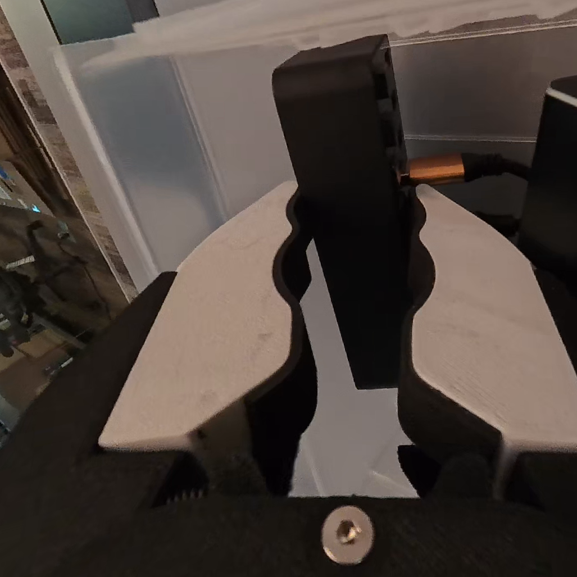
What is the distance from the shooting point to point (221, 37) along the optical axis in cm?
20.3

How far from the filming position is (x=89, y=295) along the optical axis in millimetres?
3460

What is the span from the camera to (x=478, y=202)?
0.159 metres

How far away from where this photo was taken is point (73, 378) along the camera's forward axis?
8.1 cm

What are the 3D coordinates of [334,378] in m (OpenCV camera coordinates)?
(0.033, 0.057, 0.308)

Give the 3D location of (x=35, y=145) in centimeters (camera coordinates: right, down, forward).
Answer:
(-126.6, -75.6, 248.5)

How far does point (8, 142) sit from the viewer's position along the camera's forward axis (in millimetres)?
2397

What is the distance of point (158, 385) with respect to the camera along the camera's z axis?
3.07 inches

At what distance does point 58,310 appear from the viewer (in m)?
3.998

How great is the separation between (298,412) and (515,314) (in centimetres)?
4.2

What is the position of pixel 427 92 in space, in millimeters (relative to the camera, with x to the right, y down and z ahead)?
(50, -70, 148)

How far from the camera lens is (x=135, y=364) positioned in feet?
0.268

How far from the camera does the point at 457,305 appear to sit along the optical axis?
82 millimetres
